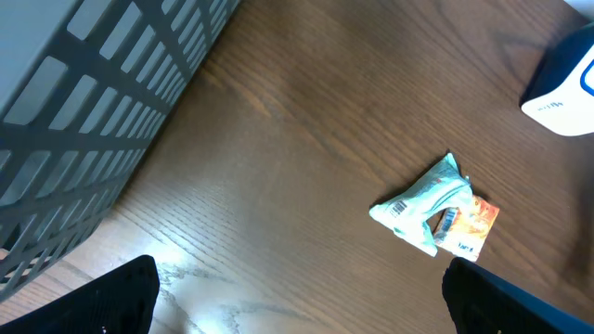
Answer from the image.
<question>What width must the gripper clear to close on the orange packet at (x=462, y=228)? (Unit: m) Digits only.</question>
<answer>0.054</answer>
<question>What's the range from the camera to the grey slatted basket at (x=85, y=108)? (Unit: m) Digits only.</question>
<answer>0.143</answer>
